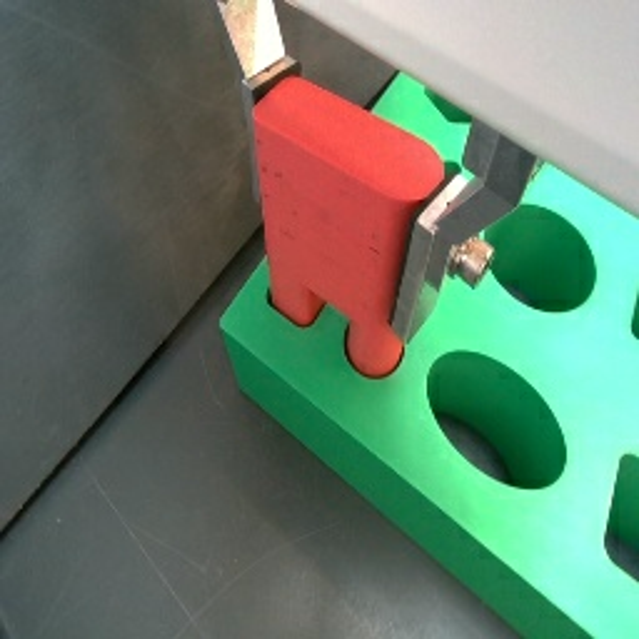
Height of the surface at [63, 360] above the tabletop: 28mm
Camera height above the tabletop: 200mm
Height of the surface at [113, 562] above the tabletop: 0mm
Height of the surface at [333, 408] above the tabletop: 51mm
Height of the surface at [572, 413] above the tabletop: 51mm
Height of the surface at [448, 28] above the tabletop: 165mm
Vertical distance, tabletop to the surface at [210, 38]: 73mm
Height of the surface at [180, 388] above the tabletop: 0mm
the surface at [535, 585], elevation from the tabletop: 50mm
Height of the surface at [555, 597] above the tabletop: 50mm
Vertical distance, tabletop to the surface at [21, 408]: 28mm
